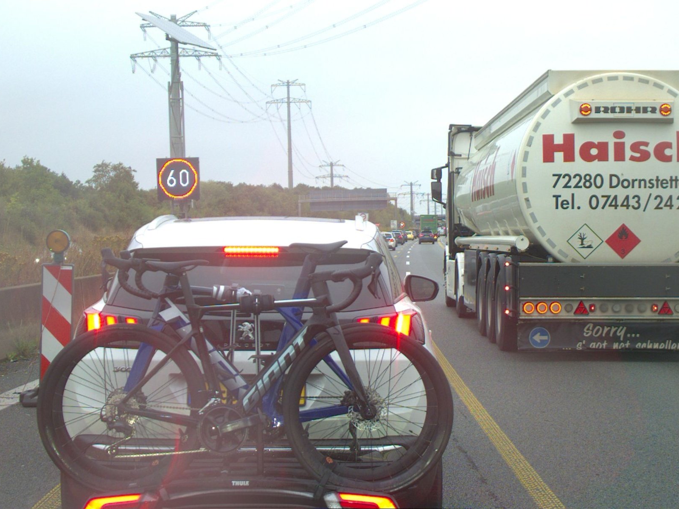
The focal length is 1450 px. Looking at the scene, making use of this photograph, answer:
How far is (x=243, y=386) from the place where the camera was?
6141 millimetres

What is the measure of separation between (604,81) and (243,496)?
37.5 feet

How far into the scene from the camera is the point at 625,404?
12.8 m

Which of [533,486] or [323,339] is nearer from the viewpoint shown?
[323,339]

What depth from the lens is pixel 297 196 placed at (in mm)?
5670

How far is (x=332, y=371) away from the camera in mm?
5825

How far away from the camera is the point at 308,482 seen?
5.70m

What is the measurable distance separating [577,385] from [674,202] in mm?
2757

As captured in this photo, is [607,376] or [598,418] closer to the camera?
[598,418]

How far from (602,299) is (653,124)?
6.58 ft

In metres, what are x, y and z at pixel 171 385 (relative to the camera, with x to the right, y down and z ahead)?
(-0.72, 0.56, 6.20)

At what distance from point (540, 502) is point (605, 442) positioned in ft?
7.91

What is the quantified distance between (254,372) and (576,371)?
995 centimetres

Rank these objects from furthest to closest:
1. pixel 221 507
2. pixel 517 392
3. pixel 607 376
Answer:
pixel 607 376 → pixel 517 392 → pixel 221 507

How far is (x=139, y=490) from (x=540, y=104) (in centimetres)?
1379

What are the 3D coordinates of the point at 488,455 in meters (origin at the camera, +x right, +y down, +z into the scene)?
(1.02, 1.36, 9.93)

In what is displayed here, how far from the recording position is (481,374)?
1536 centimetres

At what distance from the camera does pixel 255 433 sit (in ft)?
18.7

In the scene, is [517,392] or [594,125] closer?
[517,392]

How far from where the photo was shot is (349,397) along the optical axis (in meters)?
6.29

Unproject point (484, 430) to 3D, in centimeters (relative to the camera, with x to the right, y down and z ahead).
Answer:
(109, 132, 1095)

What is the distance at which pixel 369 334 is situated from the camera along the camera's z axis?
6.35m

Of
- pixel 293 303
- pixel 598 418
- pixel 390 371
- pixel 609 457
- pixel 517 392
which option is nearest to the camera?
pixel 293 303
